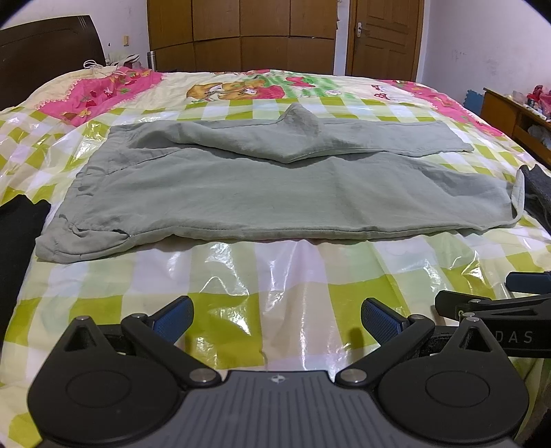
the spot at pixel [393, 98] depth (from camera) - 26 inches.
the spot at pixel [275, 19] distance from lens - 61 inches.
lens-to-spot at pixel [482, 176] distance - 11 inches.
the spot at pixel [188, 183] range from camera - 11 inches.
viewer distance to the spot at pixel [298, 163] - 12 inches.
distance from camera to the spot at pixel [127, 244] - 8 inches.
the spot at pixel [275, 19] / the spot at pixel [393, 98] distance - 67 inches.
